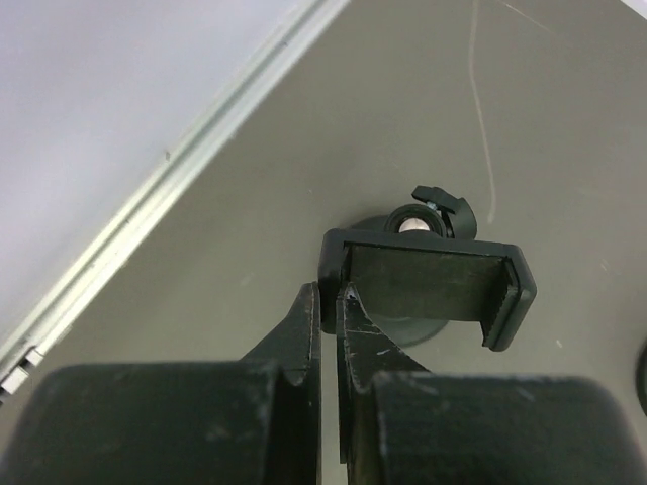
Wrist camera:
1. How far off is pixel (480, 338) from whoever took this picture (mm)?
349 millimetres
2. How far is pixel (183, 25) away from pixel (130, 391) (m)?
0.317 metres
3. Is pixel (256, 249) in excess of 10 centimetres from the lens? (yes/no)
yes
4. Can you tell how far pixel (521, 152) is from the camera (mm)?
375 millimetres
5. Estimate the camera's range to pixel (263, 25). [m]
0.366 metres
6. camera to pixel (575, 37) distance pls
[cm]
39.5 centimetres
